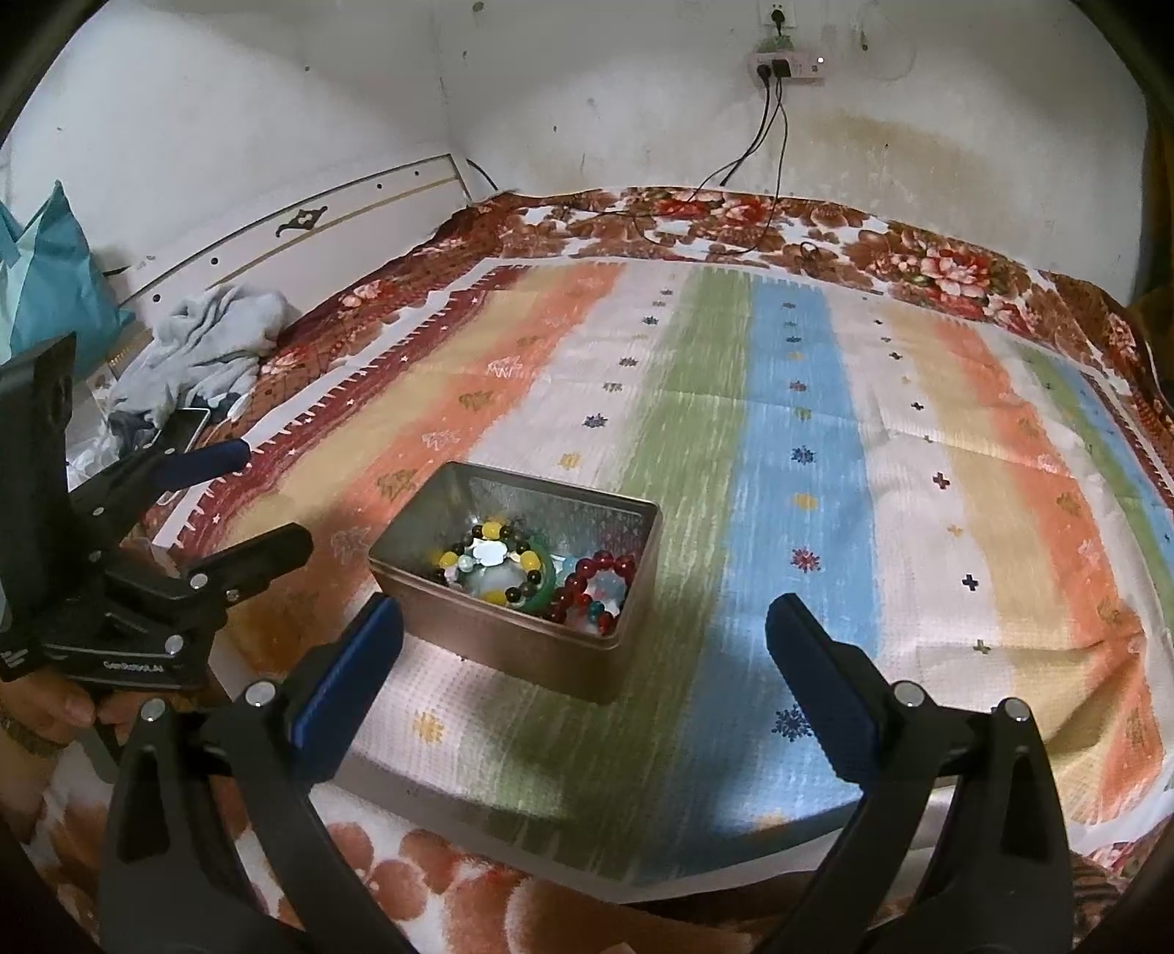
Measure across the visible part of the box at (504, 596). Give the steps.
Physical size ≈ 11.3 cm
Endpoints: (485, 665), (538, 478)
Size in the image = √((538 − 485)² + (665 − 478)²) = 194 px
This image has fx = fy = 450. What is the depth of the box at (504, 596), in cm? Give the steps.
Depth = focal length × physical size ÷ size in the image = 450 × 11.3 ÷ 194 = 26.2 cm
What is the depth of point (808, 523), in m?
0.302
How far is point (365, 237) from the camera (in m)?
0.888
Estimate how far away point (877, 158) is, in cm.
70.3
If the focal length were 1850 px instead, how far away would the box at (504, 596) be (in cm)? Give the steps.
Depth = focal length × physical size ÷ size in the image = 1850 × 11.3 ÷ 194 = 107.8 cm
